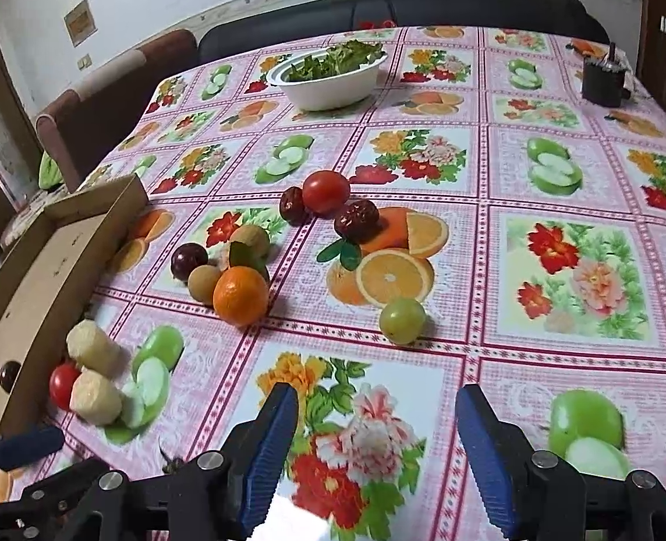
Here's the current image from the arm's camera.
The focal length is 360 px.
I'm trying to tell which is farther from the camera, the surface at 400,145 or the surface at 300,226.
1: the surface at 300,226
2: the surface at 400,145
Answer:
2
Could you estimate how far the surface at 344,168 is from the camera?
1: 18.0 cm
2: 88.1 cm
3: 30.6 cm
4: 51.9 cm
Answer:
3
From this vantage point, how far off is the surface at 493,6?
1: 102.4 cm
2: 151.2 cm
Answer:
1
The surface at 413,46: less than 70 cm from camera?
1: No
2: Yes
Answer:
2
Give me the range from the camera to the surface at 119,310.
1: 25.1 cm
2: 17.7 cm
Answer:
1
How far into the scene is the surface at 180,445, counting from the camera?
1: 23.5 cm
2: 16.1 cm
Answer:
2
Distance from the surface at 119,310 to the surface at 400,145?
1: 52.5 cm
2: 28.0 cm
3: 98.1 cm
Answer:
2
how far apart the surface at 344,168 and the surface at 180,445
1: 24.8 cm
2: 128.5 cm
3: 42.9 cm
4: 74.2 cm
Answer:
1
